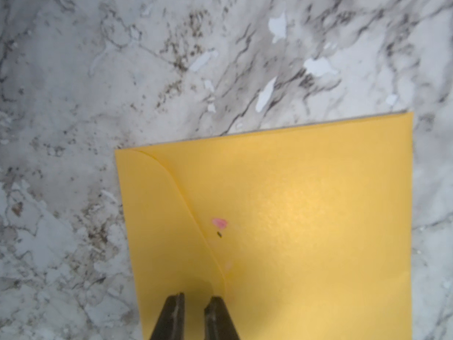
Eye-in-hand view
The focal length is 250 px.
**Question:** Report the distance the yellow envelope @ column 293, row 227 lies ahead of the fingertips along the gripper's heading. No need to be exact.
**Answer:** 1 cm

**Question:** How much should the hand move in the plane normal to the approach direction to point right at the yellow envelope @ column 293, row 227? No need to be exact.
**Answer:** right by 4 cm, up by 3 cm

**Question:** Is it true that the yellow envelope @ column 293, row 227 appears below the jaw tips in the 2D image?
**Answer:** no

